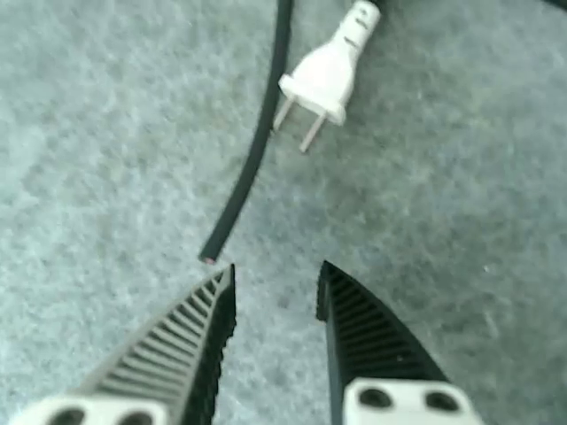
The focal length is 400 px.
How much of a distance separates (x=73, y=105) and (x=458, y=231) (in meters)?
0.156

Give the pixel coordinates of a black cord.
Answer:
[252,150]

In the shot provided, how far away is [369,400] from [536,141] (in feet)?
0.342

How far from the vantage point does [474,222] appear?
5.28 inches

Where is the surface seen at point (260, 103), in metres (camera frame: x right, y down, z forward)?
(-0.008, -0.041, 0.150)

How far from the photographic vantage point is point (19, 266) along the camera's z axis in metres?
0.170

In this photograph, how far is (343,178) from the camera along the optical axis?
143mm

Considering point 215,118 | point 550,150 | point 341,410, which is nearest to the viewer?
point 341,410

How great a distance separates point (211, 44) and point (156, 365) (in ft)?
0.390

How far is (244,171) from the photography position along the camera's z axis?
0.448 feet

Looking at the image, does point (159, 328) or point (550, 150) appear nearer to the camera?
point (159, 328)

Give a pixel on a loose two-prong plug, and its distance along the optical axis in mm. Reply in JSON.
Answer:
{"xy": [328, 72], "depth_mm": 132}

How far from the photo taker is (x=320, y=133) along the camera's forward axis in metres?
0.145

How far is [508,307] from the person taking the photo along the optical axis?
132 millimetres

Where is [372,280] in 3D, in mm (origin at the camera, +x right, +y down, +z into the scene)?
(32, 24, 140)

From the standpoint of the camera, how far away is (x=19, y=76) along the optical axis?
0.560ft

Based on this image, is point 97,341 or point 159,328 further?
point 97,341

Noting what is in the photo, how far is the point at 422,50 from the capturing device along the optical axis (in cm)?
13.8

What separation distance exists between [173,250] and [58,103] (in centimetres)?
7.9
